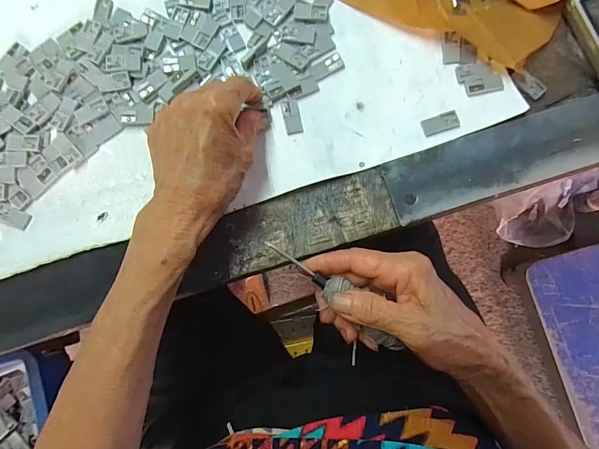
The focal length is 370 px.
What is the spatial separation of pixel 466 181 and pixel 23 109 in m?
0.366

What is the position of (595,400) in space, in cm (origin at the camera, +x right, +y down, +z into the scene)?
(60.6, 36.2, 76.7)

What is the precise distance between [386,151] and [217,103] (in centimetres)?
14.2

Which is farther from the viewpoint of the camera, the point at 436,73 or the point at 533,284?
the point at 533,284

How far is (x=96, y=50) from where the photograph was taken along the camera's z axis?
31.6 centimetres

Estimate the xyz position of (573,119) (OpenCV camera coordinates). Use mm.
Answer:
(218, -84, 298)

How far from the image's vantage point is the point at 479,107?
0.978 feet

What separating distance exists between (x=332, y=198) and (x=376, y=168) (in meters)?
0.043

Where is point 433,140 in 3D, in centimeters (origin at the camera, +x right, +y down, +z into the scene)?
(10.7, -6.7, 29.9)

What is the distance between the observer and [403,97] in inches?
12.16

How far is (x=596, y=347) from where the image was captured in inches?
30.86

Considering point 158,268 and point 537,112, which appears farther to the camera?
point 537,112

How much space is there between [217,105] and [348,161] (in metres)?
0.117

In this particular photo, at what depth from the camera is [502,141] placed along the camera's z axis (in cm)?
29.8

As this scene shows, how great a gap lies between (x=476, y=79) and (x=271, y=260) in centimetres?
22.2

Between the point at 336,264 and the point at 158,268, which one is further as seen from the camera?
the point at 336,264

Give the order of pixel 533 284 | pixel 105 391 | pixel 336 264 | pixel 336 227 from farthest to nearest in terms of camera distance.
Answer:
1. pixel 533 284
2. pixel 336 227
3. pixel 336 264
4. pixel 105 391

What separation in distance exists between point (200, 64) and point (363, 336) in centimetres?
25.4

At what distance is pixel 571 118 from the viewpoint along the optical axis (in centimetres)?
29.8

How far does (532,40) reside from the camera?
0.306m

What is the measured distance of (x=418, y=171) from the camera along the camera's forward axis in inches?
11.58

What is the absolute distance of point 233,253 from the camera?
297 millimetres

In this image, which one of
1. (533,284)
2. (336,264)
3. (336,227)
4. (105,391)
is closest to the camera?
(105,391)
